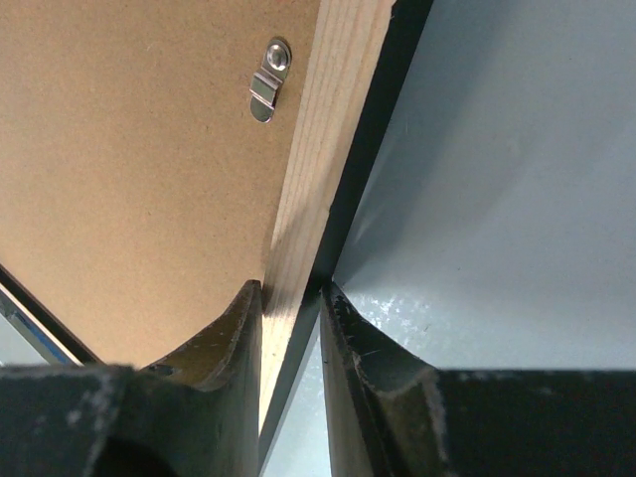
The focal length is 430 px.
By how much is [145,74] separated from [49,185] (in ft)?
0.430

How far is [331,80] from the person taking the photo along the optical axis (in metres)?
0.097

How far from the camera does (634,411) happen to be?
3.3 cm

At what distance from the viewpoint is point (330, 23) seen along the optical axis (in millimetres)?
93

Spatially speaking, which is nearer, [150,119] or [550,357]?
[550,357]

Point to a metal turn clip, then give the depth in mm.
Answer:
(269,81), 115 mm

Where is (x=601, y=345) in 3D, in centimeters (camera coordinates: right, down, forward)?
(7.2, 2.7, 11.1)

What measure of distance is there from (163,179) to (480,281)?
11.8 centimetres

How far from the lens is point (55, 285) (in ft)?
1.032

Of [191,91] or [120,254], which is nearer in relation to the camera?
[191,91]

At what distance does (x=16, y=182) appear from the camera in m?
0.260

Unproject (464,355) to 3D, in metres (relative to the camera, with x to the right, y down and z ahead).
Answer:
(0.045, 0.036, 0.135)

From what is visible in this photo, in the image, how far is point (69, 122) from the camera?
0.184m

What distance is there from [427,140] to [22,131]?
216 mm

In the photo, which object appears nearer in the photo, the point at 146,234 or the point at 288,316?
the point at 288,316

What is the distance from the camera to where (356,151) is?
104 mm

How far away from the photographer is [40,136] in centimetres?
20.8

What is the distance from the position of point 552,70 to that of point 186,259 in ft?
0.475
